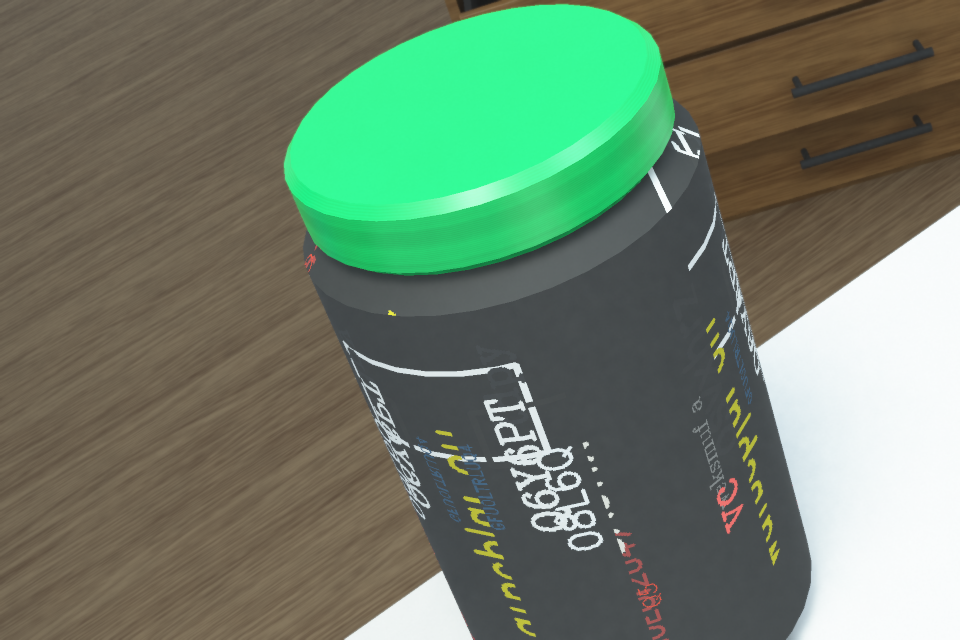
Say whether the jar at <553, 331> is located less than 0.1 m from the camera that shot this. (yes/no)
no

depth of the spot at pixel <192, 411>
2.01 m

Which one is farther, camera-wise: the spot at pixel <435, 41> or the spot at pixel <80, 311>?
the spot at pixel <80, 311>

